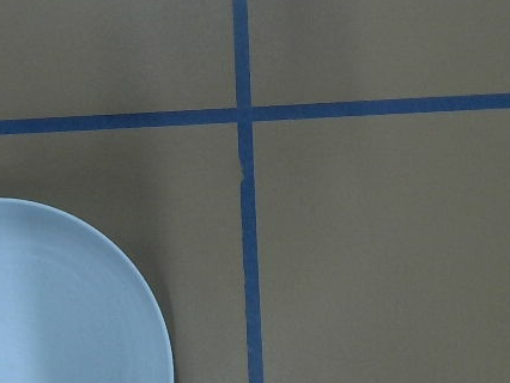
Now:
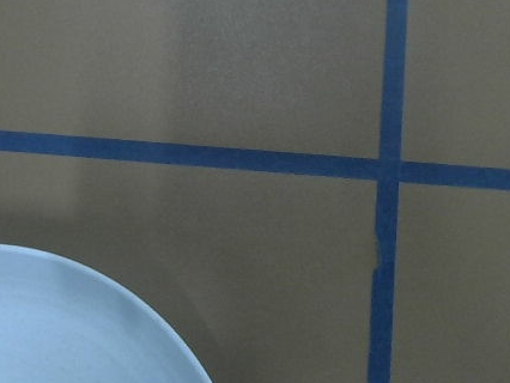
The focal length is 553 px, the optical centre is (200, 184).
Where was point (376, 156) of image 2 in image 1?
[235, 105]
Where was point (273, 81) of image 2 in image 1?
[159, 62]
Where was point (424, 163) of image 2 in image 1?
[267, 106]
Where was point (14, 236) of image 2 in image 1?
out of view
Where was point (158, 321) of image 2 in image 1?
[97, 233]
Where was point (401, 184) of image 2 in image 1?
[253, 123]
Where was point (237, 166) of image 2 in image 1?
[141, 125]
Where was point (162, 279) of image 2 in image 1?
[100, 207]
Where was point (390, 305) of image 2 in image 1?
[253, 205]
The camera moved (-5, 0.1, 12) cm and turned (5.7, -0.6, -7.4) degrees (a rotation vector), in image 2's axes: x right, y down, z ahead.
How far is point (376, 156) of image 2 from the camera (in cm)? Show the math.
In image 1: (235, 105)
Lens distortion: small
Corrected for the turn = (235, 105) rotated by (-5.7, 0.6, 7.4) degrees = (247, 166)
Parallax in x = 247 - 376 = -129 px
Pixels from centre = 247 - 200 = 47 px
Depth = (focal length · move right - pixels from centre · move ahead) / parallax = (553 · (-5) - 47 · 12) / (-129) = (-2765 - 564) / (-129) = -3329 / (-129) = 25.8 cm
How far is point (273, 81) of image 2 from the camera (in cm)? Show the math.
In image 1: (159, 62)
Lens distortion: small
Corrected for the turn = (159, 62) rotated by (-5.7, 0.6, 7.4) degrees = (178, 115)
Parallax in x = 178 - 273 = -95 px
Pixels from centre = 178 - 200 = -22 px
Depth = (focal length · move right - pixels from centre · move ahead) / parallax = (553 · (-5) - (-22) · 12) / (-95) = (-2765 - (-264)) / (-95) = -2501 / (-95) = 26.3 cm
